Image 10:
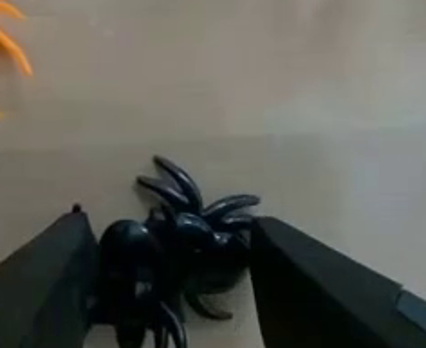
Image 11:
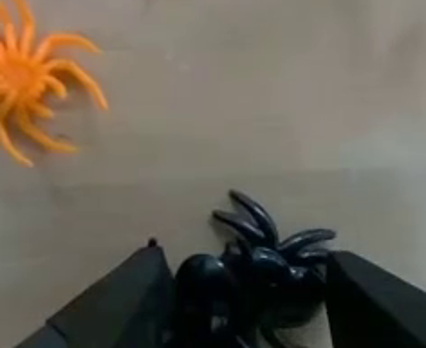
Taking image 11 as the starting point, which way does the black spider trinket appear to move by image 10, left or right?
left
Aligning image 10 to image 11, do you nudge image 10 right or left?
right
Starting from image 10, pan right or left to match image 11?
left
